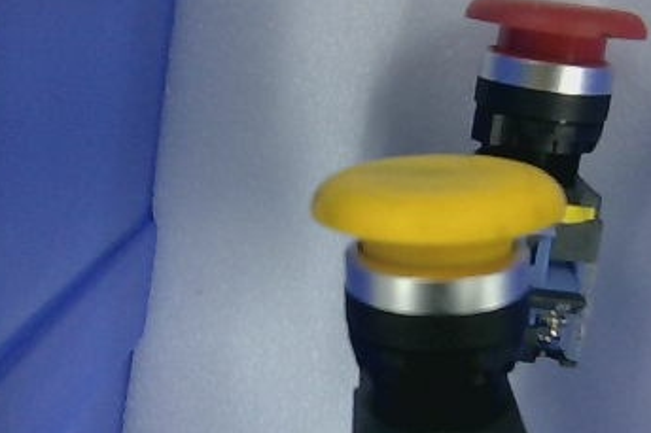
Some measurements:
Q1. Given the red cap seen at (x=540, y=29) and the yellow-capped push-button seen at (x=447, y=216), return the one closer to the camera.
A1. yellow-capped push-button

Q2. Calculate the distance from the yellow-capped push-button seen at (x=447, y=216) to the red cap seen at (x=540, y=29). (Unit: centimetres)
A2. 7.2

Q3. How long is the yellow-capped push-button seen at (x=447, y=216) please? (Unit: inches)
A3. 1.6

